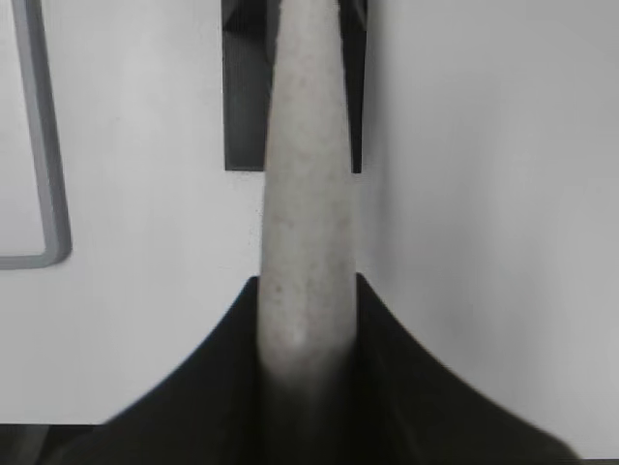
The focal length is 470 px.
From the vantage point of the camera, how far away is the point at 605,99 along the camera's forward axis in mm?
278

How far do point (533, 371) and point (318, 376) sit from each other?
280mm

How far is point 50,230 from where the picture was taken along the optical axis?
0.268 metres

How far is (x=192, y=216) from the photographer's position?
27.7 centimetres

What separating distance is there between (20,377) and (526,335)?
0.312 m

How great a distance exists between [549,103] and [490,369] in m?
0.167

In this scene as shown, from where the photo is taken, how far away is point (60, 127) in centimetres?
26.4

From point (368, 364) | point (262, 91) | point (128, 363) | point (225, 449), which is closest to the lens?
point (225, 449)

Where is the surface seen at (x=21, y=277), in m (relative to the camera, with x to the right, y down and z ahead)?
(-0.168, 0.036, 0.278)

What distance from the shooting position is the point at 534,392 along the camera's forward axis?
30.9 cm

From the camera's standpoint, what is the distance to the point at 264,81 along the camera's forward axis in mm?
260

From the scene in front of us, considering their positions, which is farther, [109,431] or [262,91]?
[262,91]

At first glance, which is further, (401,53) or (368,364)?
(401,53)

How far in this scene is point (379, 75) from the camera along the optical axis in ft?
0.879

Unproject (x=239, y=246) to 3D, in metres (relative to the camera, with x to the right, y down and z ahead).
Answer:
(-0.043, 0.019, 0.282)

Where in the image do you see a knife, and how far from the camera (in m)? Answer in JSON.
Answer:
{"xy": [308, 194], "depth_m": 0.075}

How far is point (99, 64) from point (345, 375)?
0.240 meters

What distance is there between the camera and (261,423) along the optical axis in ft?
0.272
